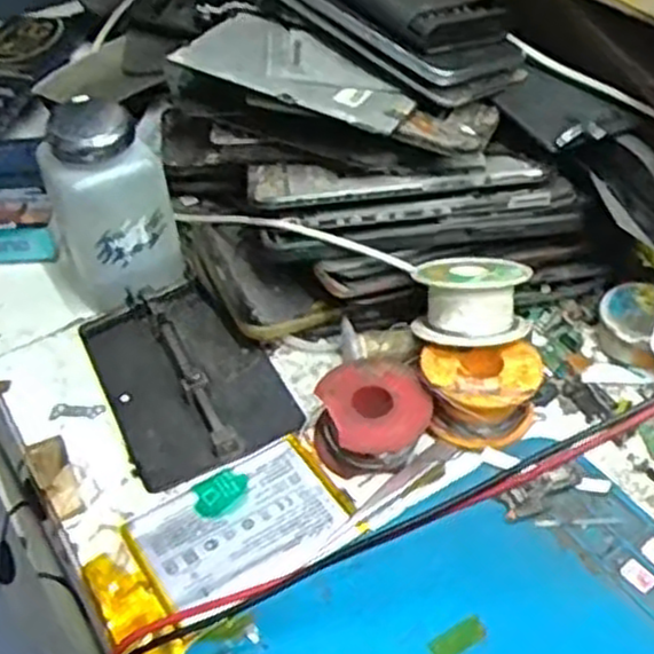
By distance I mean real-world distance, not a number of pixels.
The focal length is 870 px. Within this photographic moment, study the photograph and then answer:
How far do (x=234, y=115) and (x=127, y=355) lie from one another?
0.466 ft

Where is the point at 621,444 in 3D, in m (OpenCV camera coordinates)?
(0.134, 0.054, 0.394)

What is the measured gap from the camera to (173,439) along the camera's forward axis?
1.330ft

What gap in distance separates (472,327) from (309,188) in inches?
4.35

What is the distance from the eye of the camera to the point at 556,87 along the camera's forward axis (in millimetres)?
458

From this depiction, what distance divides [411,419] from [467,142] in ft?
0.447

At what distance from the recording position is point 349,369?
402mm

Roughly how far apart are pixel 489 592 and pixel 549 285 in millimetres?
177

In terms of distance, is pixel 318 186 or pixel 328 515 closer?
pixel 328 515

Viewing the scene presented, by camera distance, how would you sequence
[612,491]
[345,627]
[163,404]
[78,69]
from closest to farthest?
[345,627]
[612,491]
[163,404]
[78,69]

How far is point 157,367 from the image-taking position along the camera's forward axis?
437mm

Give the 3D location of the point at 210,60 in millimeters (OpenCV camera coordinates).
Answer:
(-57, -131, 432)

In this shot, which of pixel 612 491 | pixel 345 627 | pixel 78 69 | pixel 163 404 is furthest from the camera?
pixel 78 69

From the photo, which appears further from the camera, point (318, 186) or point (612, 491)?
point (318, 186)

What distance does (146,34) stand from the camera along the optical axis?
1.961 feet

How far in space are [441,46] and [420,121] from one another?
3.8cm

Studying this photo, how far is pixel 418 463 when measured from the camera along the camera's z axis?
1.268 ft

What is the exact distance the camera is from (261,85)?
1.401 feet

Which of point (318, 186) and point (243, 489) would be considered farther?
point (318, 186)

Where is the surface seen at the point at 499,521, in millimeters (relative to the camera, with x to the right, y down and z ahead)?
(73, 82, 366)

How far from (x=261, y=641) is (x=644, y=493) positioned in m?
0.177

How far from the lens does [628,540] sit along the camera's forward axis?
359 millimetres

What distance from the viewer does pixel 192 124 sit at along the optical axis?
0.488 metres
